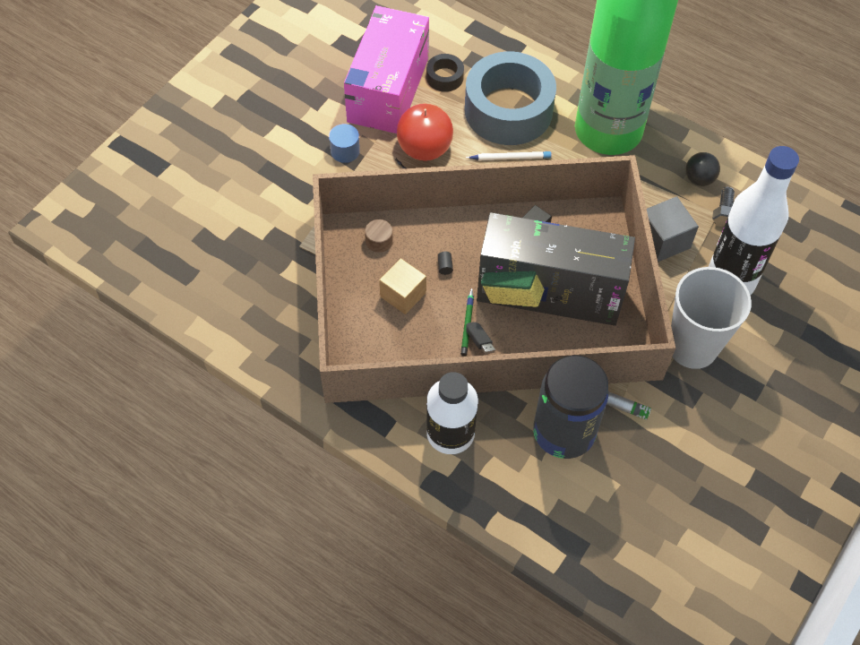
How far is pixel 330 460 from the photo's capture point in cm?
207.6

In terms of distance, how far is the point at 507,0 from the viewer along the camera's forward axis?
264.0 centimetres

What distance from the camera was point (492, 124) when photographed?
57.17 inches

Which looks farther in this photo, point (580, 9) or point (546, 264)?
point (580, 9)

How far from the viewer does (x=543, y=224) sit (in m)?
1.295

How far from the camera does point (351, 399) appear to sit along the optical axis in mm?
1295

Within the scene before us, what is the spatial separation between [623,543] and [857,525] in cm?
25.5

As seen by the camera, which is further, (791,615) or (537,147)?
(537,147)

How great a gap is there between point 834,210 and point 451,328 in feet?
1.649

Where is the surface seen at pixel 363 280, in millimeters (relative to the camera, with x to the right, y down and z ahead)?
(-78, -49, 1373)

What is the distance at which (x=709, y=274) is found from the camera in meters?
1.271

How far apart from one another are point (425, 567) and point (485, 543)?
2.575ft

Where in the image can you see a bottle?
[451, 414]

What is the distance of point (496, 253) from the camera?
127.5cm

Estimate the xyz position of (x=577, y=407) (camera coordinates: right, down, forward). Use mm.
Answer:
(147, 84, 1166)

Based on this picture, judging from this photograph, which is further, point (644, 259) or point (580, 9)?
point (580, 9)

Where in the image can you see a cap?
[445,262]

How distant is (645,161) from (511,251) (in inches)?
11.55

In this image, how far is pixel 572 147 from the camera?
1.482 meters
